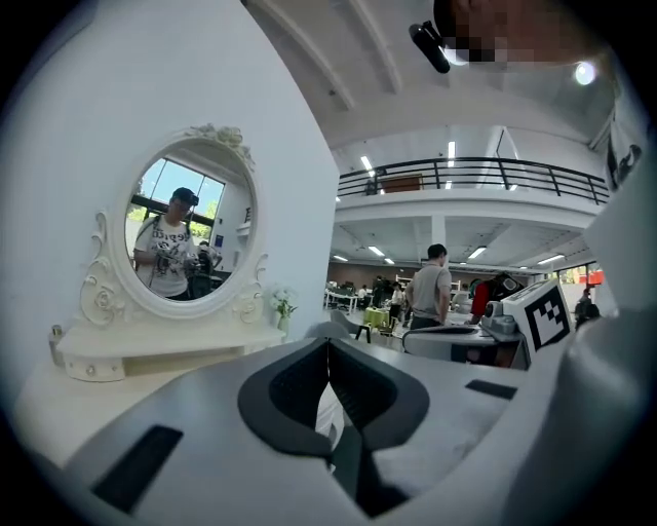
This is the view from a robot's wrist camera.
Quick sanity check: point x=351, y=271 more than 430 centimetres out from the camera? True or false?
true
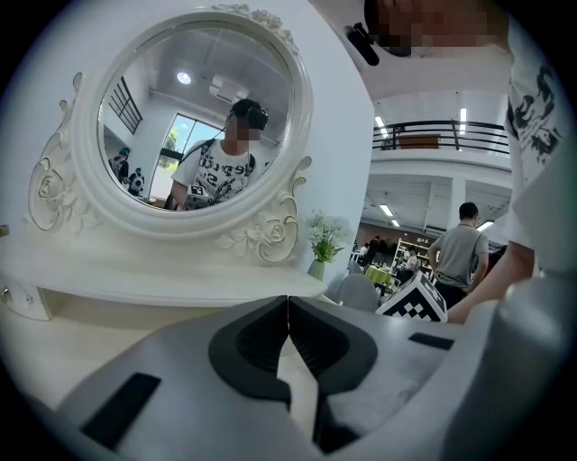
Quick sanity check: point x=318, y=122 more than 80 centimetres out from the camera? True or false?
false
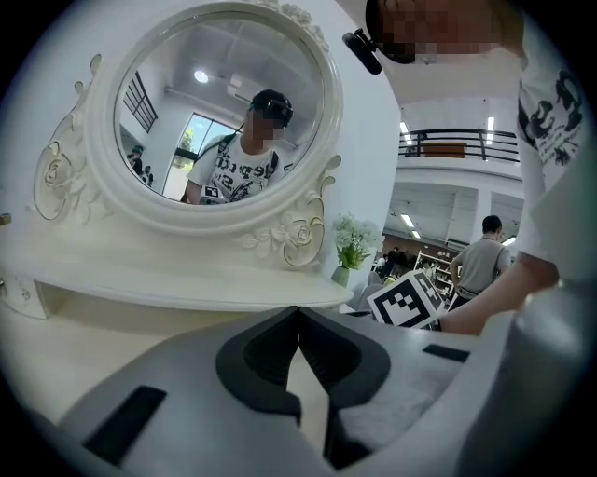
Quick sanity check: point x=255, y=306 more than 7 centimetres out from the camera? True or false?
true
